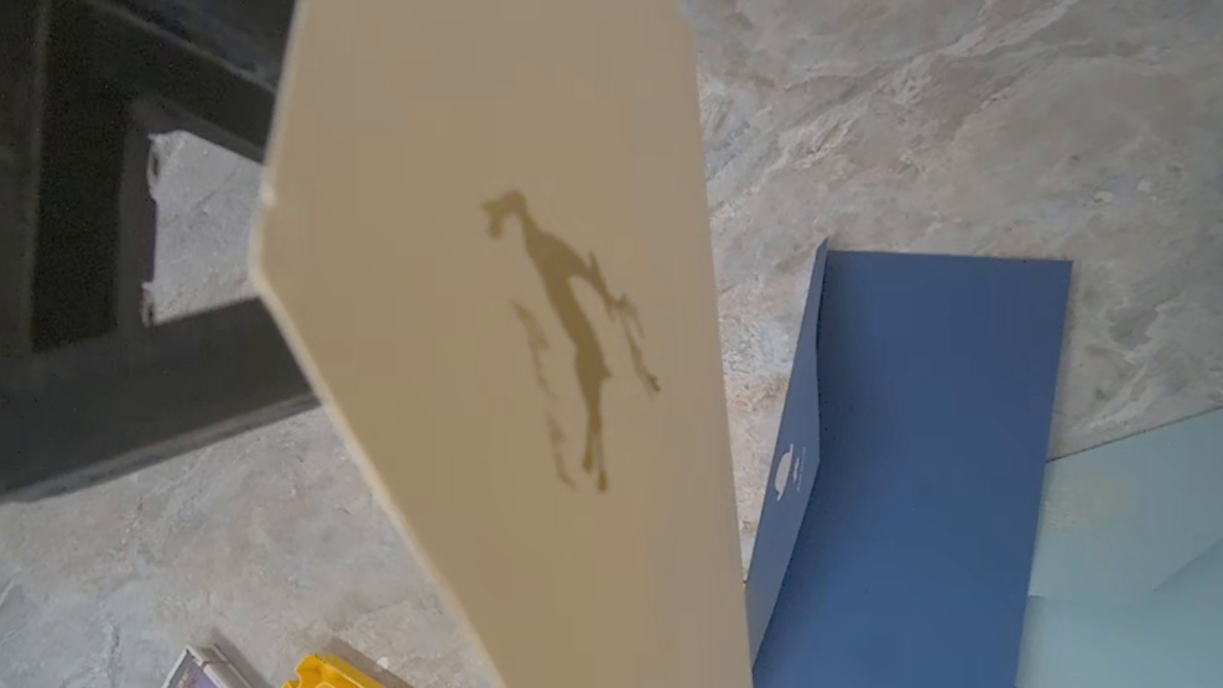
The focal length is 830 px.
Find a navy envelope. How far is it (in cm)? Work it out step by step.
Pixel: (916, 415)
Edges: (762, 512), (1033, 550)
Size in the image = sqrt((1033 - 762)^2 + (550 - 512)^2) = 274 px
True size: about 11.3 cm
Distance from the camera = focal length * true size / size in the image = 830 * 11.3 / 274 = 34.2 cm
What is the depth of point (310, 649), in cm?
45.8
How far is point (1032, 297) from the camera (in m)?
0.36
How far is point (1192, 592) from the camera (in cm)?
31.7
